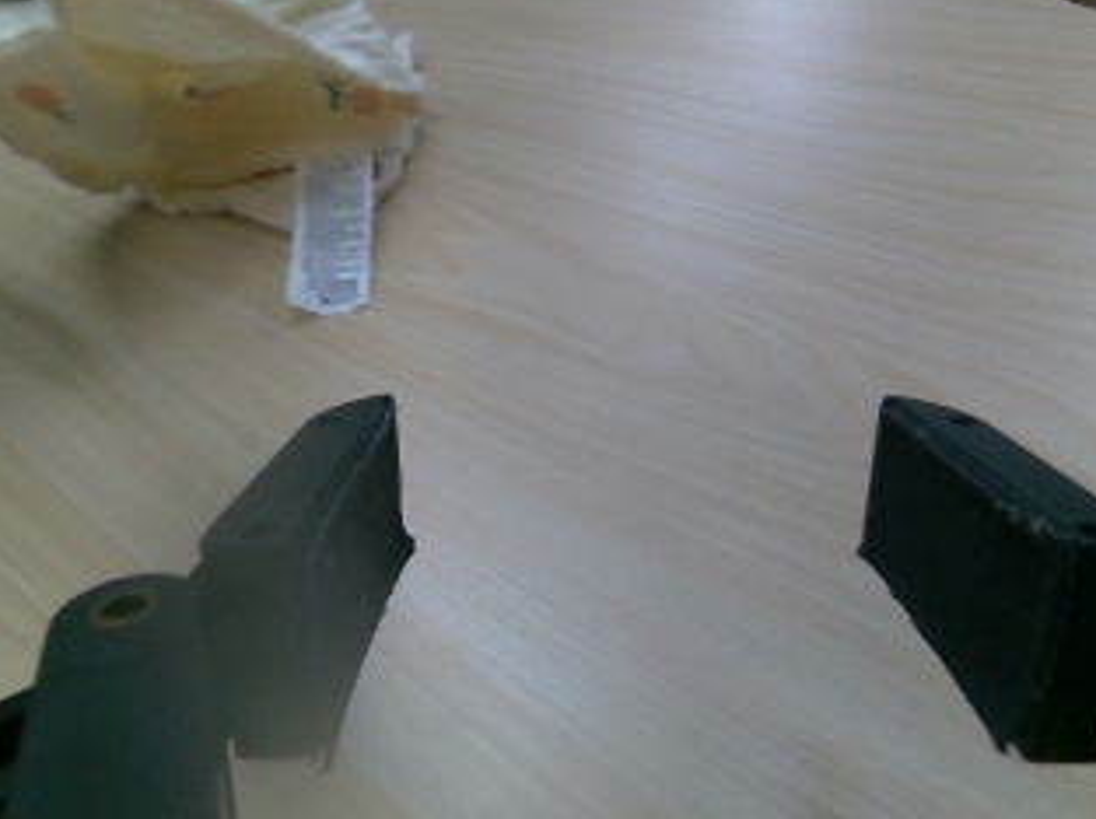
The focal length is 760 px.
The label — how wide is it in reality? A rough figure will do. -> around 3 centimetres
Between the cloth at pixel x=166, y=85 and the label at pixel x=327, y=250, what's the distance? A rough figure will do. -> around 8 centimetres
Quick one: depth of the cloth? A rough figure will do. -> around 26 centimetres
